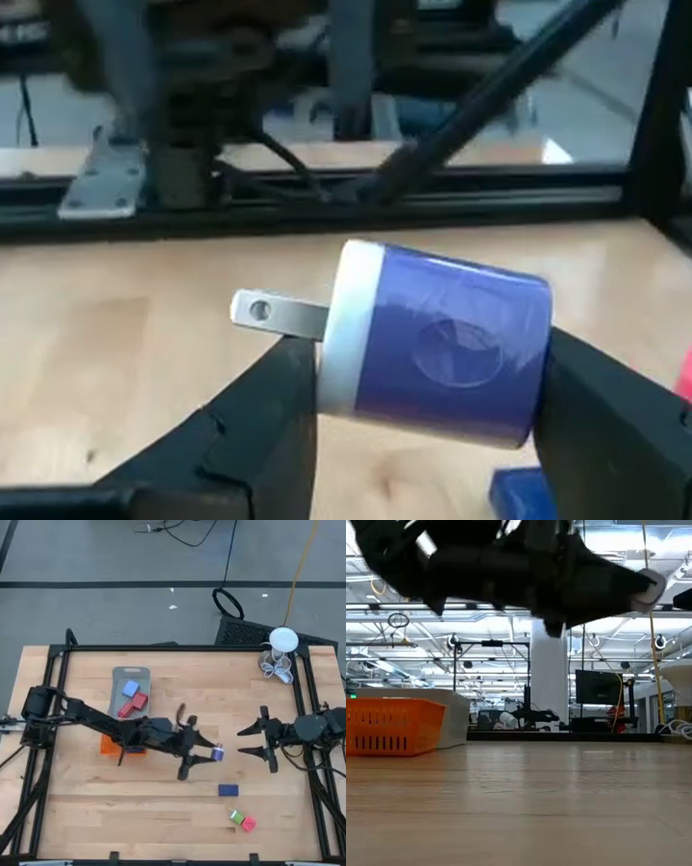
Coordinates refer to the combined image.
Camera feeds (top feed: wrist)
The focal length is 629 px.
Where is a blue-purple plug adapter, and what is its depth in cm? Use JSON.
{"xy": [437, 346], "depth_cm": 9.7}
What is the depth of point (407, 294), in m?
0.101
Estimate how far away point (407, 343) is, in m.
0.098
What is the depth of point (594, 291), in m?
0.405
